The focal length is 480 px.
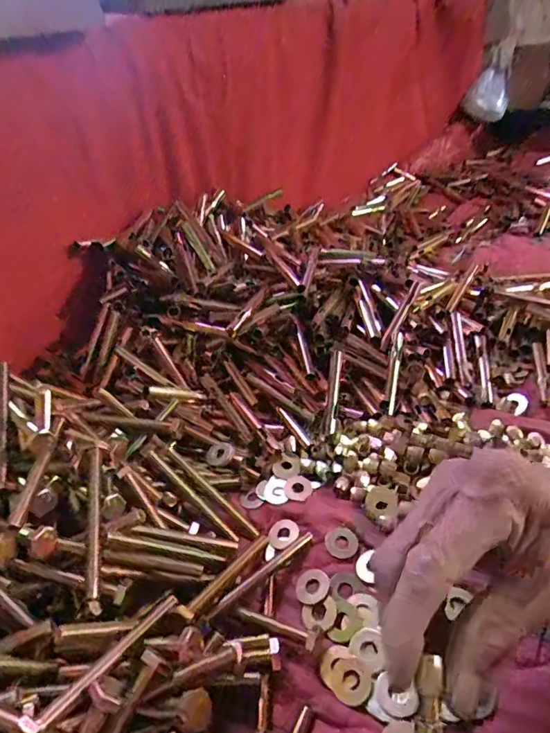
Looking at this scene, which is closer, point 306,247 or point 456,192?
point 306,247

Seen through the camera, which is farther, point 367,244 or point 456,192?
point 456,192

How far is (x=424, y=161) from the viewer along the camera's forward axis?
967 millimetres

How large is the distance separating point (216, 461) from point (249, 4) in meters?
0.54

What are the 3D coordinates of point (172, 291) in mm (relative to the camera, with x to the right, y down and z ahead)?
(-104, -76, 484)

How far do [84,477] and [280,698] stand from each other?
189 millimetres

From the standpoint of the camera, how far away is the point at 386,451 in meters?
0.40

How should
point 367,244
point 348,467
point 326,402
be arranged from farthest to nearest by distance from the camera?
1. point 367,244
2. point 326,402
3. point 348,467

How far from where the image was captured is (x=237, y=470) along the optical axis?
0.42 metres

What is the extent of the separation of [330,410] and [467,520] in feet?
0.85

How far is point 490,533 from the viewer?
0.19 m

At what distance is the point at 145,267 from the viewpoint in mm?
500

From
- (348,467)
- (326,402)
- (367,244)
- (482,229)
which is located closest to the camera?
(348,467)

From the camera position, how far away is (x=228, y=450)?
1.402 feet

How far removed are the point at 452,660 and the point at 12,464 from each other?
12.19 inches

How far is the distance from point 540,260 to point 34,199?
0.61m

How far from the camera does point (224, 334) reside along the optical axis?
1.539ft

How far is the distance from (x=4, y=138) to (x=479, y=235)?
2.080 feet

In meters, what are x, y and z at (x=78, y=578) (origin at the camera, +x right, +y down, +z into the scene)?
(-0.124, 0.134, 0.301)

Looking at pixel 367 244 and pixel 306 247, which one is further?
pixel 367 244

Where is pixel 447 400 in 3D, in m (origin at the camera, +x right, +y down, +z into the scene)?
(0.163, 0.032, 0.451)

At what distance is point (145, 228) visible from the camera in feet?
1.71

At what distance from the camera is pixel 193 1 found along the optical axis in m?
0.52
